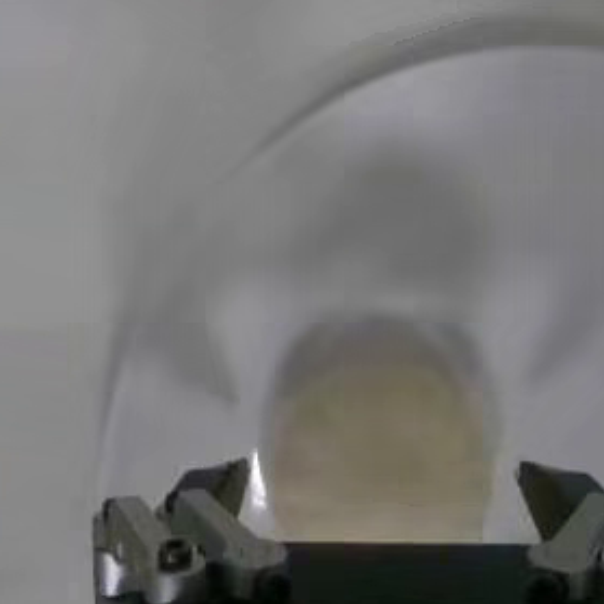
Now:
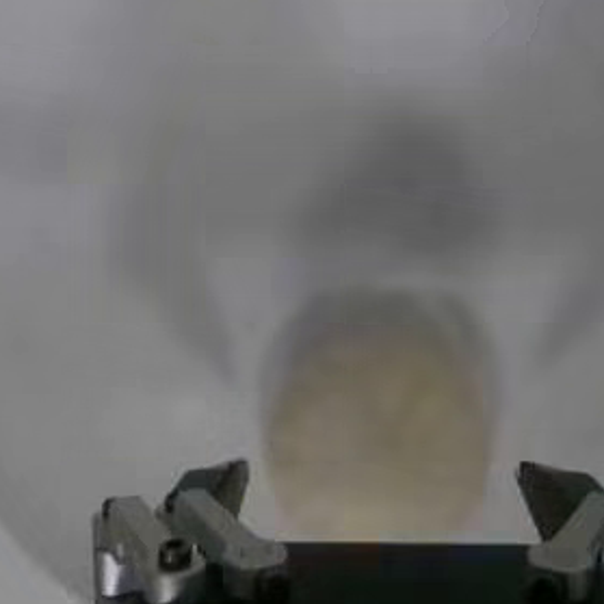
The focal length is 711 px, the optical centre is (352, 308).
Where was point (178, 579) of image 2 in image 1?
on the gripper
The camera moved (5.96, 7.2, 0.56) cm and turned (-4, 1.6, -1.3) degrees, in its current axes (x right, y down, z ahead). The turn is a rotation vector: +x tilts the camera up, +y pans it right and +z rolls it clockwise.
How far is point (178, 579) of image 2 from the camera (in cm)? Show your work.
Match in image 1: it moves with the camera, so can't triangulate
Depth by eye ≈ 14.1 cm
